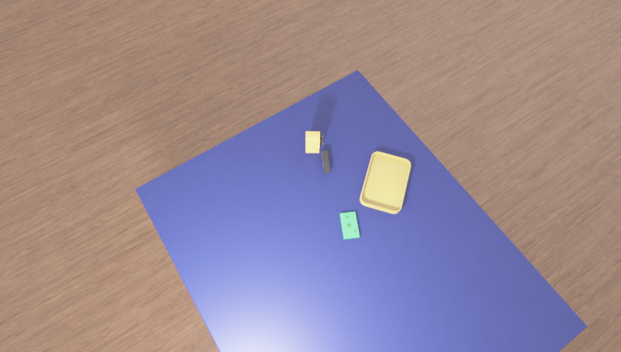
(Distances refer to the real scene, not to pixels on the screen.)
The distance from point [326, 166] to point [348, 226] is 7.6 in.
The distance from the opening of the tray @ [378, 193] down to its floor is 0.5 in.
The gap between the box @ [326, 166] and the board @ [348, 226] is 5.3 in.
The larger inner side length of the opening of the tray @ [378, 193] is 6.9 in.
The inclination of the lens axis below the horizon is 65 degrees.
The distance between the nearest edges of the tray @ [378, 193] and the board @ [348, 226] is 1.3 in.
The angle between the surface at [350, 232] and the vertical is 90 degrees.
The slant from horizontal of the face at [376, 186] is 0 degrees.
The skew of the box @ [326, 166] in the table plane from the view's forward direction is 7 degrees.
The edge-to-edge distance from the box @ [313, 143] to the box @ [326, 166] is 0.3 in.
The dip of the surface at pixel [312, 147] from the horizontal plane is 90 degrees.
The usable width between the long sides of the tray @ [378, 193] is 4.6 in.
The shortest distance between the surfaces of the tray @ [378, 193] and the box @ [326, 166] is 4.2 in.
